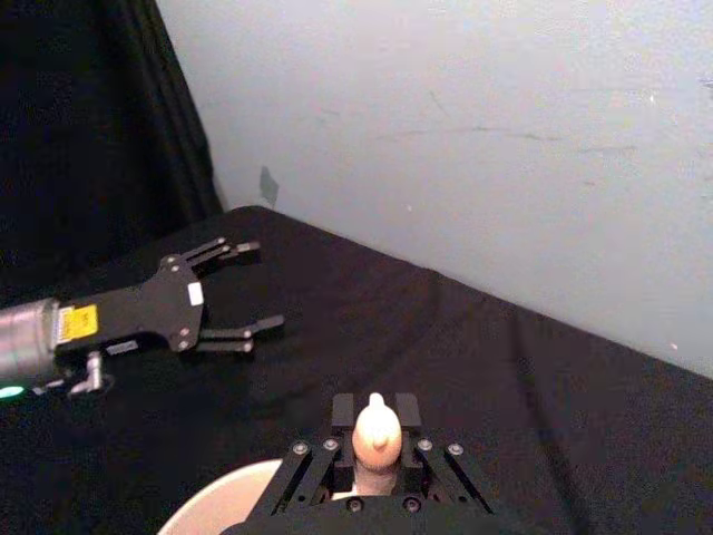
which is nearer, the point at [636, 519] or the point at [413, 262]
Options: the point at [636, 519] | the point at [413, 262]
the point at [636, 519]
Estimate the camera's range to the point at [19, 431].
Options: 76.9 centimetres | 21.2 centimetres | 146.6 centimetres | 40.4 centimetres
40.4 centimetres
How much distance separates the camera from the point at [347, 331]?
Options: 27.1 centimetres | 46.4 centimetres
46.4 centimetres
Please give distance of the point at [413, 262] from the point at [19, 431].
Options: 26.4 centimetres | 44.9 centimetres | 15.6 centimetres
44.9 centimetres
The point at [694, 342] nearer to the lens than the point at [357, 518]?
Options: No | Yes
No
